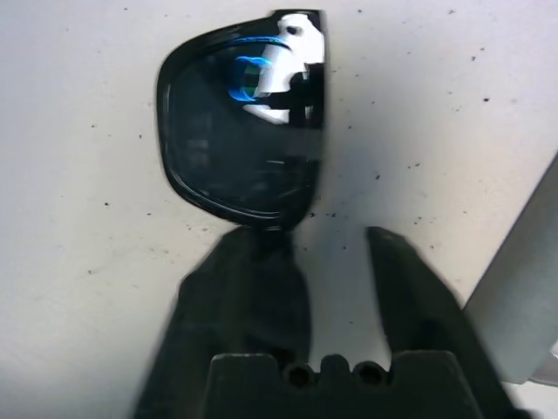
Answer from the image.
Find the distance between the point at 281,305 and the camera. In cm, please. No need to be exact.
About 13 centimetres
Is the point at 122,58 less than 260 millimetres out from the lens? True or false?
True
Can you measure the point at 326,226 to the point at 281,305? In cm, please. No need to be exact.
About 4 centimetres
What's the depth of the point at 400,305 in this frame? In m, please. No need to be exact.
About 0.09 metres
